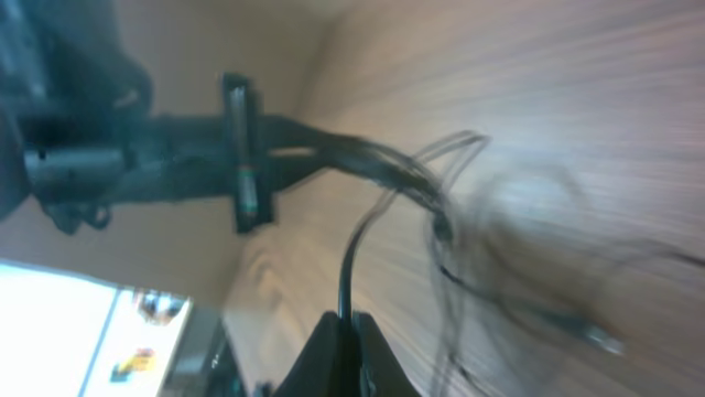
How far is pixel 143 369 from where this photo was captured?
6.494ft

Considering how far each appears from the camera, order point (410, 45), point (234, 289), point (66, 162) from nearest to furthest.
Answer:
point (66, 162), point (410, 45), point (234, 289)

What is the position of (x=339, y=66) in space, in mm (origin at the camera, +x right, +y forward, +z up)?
(-19, 735, 269)

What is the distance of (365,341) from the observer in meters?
0.073

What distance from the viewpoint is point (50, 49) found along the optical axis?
0.550 ft

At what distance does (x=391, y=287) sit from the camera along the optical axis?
15.14 inches

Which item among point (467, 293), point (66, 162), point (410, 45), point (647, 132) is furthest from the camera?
point (410, 45)

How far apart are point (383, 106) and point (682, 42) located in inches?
13.44

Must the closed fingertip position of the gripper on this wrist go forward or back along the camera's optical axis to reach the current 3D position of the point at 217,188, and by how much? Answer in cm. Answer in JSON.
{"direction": "forward", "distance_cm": 12.4}

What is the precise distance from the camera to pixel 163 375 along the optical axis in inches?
77.95

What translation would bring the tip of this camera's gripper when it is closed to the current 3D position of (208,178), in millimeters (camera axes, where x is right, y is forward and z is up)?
(-84, 119, 46)

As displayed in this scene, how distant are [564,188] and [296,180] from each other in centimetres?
19.3

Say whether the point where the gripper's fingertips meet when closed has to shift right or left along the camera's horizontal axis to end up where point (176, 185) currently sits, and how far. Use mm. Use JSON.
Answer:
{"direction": "left", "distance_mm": 100}

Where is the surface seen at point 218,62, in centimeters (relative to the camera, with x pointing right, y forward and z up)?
(-29.6, 80.9, 30.8)

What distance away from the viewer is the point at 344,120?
2.057 ft

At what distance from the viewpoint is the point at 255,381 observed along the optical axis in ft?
1.985

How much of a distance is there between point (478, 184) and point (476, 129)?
0.061 meters

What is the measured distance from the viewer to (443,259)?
33.6 centimetres

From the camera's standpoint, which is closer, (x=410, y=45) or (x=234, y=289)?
(x=410, y=45)

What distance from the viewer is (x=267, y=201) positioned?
21.9cm

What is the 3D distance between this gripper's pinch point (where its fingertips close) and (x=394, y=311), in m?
0.289

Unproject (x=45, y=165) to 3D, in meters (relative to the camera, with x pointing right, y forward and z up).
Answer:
(-0.158, 0.184, 0.016)

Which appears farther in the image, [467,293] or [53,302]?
[53,302]

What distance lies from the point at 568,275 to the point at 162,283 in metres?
0.862

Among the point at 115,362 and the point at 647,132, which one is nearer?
the point at 647,132

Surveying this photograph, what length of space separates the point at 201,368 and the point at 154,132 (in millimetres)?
2400

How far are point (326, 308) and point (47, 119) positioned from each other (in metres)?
0.377
